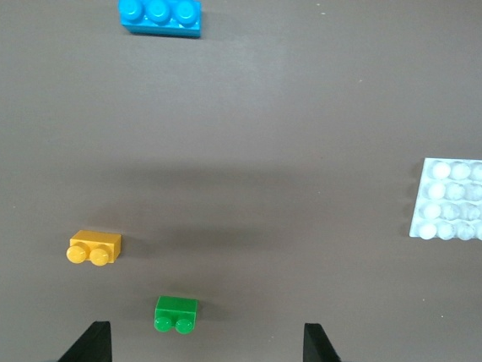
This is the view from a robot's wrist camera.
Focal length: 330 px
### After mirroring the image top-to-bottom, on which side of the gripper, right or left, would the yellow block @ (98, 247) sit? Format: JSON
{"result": "left"}

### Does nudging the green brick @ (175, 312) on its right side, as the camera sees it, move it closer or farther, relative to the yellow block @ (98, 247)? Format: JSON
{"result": "closer"}

